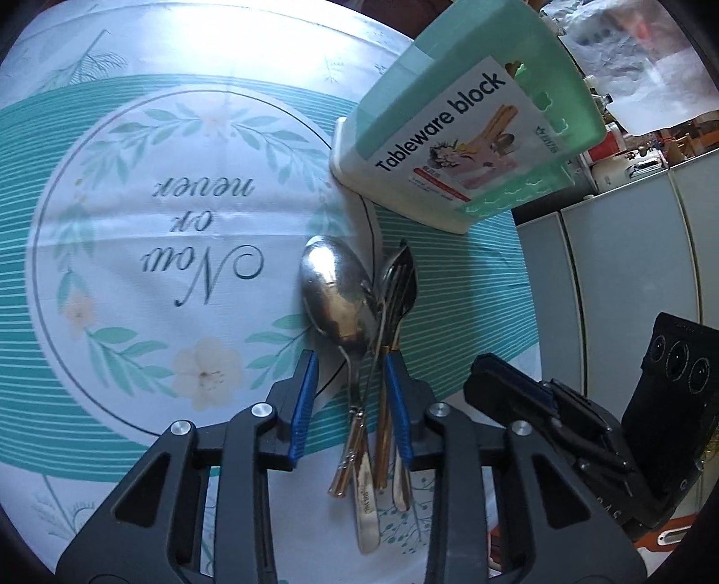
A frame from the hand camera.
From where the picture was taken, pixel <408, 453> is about 0.07 m away.
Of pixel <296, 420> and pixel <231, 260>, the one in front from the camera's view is pixel <296, 420>.
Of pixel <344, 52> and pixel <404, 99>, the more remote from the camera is pixel <344, 52>.
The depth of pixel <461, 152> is 0.12 m.
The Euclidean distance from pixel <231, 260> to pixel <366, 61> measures 0.25 m.
